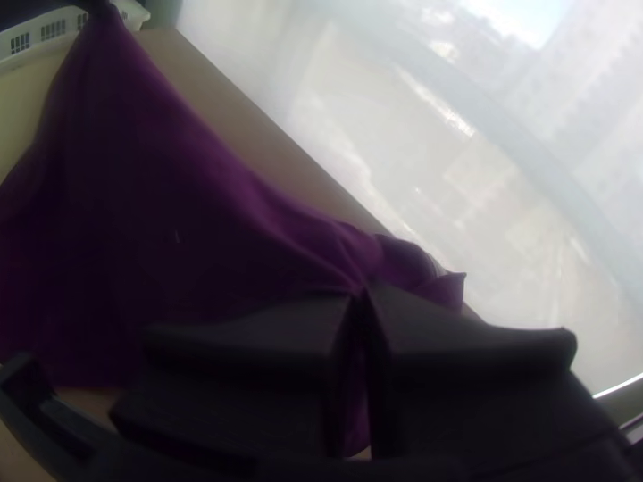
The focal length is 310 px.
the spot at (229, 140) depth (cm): 44.1
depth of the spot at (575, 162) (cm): 38.2
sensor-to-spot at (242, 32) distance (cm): 74.2
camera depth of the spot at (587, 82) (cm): 29.9
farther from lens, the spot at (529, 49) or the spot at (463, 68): spot at (463, 68)
